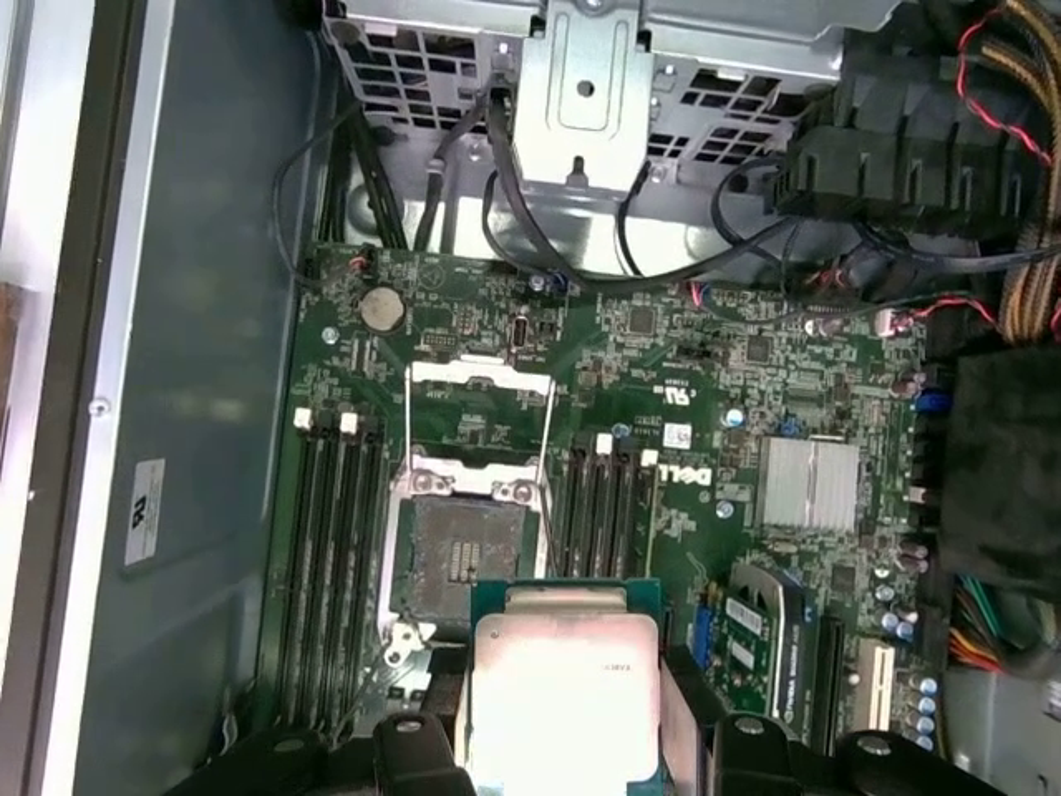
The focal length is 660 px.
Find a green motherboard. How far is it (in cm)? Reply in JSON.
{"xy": [680, 446], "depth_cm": 31.4}
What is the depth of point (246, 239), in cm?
24.7
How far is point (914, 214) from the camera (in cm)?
25.7
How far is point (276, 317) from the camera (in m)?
0.29
